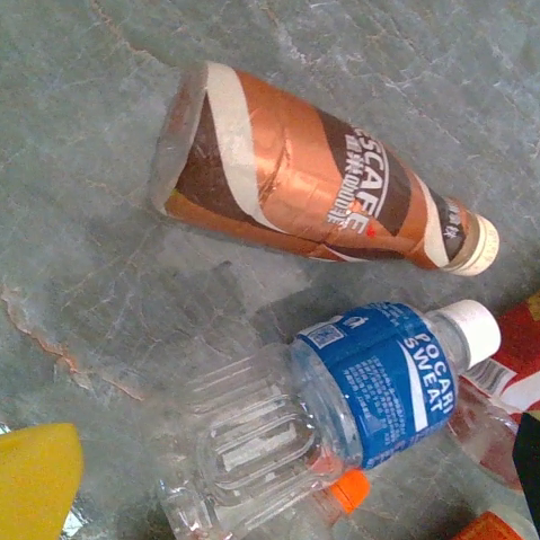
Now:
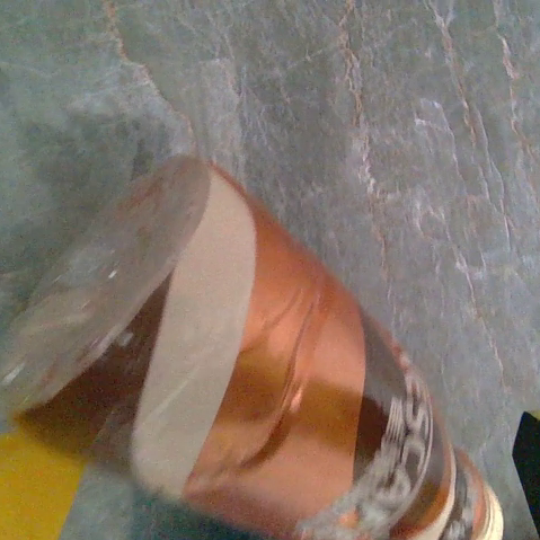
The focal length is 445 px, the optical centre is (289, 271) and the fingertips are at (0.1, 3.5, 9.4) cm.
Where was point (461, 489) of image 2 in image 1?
[441, 204]
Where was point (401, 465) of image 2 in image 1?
[367, 165]
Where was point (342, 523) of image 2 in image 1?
[353, 211]
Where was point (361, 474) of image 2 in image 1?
[345, 172]
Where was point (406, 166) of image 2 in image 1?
[319, 37]
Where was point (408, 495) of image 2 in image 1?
[383, 183]
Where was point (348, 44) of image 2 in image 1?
out of view
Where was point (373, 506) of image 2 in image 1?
[365, 193]
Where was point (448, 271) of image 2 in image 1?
[383, 92]
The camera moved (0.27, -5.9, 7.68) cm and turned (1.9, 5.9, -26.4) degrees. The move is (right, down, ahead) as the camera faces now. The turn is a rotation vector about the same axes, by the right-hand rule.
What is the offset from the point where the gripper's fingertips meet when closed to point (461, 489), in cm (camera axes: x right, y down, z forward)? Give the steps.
Same point in image 1: (441, 204)
Lens distortion: small
With the camera's turn undone = (441, 204) rotated by (-1.9, -5.9, 26.4) degrees = (403, 282)
Shift in y = 282 − 489 = -207 px
Pixels from centre = 282 − 271 = 11 px
Depth = (focal length × move down − pixels from centre × move ahead) ÷ shift = (445 × (-5.9) − 11 × 7.68) ÷ (-207) = (-2625.5 − 84.48) ÷ (-207) = -2709.98 ÷ (-207) = 13.1 cm
Right of the camera = (x − centre x) × depth ÷ focal length = (461 − 289) × 13.1 ÷ 445 = 5.1 cm
Down from the camera = (y − centre y) × depth ÷ focal length = (489 − 271) × 13.1 ÷ 445 = 6.4 cm
Offset = (right, down, depth) − fingertips = (5.1, 6.4, 13.1) − (0.1, 3.5, 9.4) = (5.0, 2.9, 3.7) cm
Between the fingers? no
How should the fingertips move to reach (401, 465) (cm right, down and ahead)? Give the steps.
Same point in image 1: (367, 165)
Lens distortion: small
With the camera's turn undone = (367, 165) rotated by (-1.9, -5.9, 26.4) degrees = (356, 216)
Shift in y = 216 − 465 = -249 px
Pixels from centre = 216 − 271 = -55 px
Depth = (focal length × move down − pixels from centre × move ahead) ÷ shift = (445 × (-5.9) − (-55) × 7.68) ÷ (-249) = (-2625.5 − (-422.4)) ÷ (-249) = -2203.1 ÷ (-249) = 8.8 cm
Right of the camera = (x − centre x) × depth ÷ focal length = (401 − 289) × 8.8 ÷ 445 = 2.2 cm
Down from the camera = (y − centre y) × depth ÷ focal length = (465 − 271) × 8.8 ÷ 445 = 3.8 cm
Offset = (right, down, depth) − fingertips = (2.2, 3.8, 8.8) − (0.1, 3.5, 9.4) = (2.1, 0.3, -0.6) cm
Between the fingers? maybe
